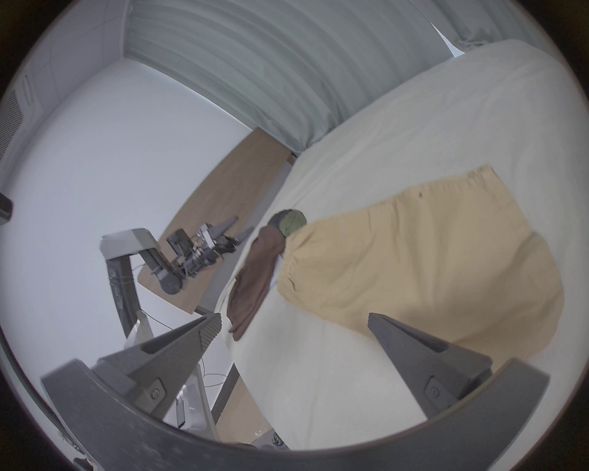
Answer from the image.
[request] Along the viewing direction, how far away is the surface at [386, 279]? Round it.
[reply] 8 inches
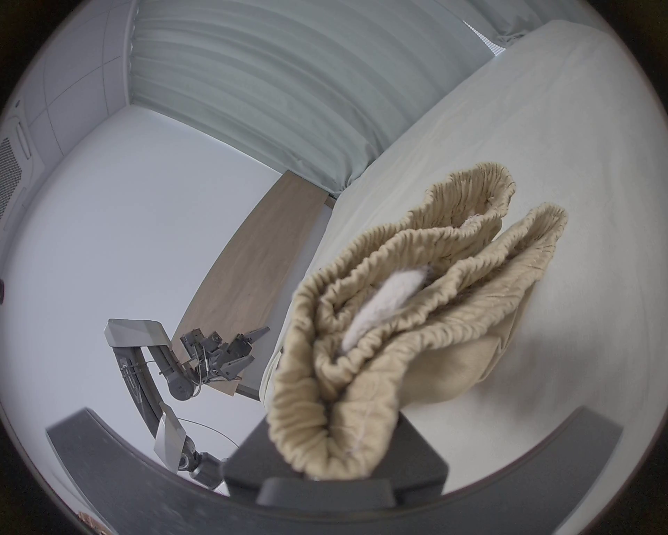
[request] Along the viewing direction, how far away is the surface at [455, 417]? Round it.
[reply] 6 inches
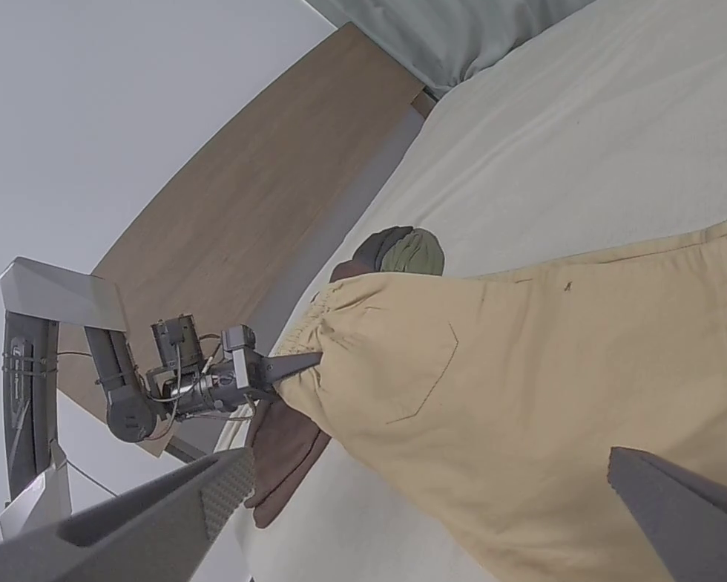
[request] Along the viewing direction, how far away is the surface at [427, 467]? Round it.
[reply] 12 inches
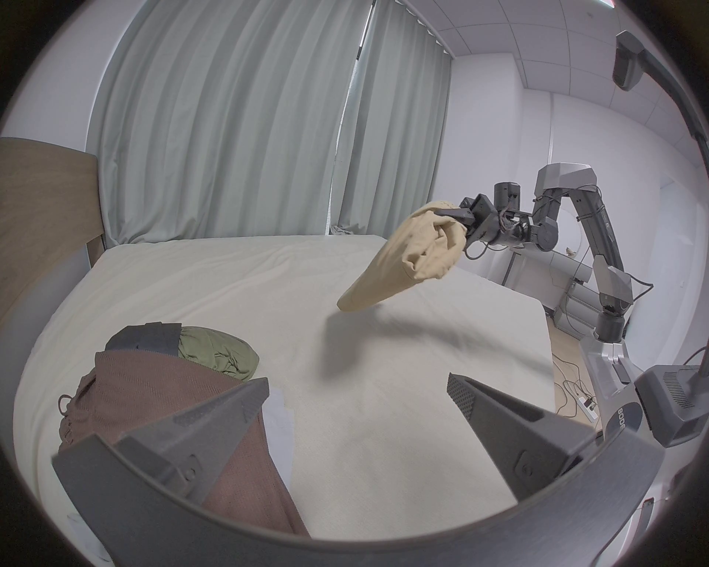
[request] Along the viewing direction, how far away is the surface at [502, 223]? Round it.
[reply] 11 inches
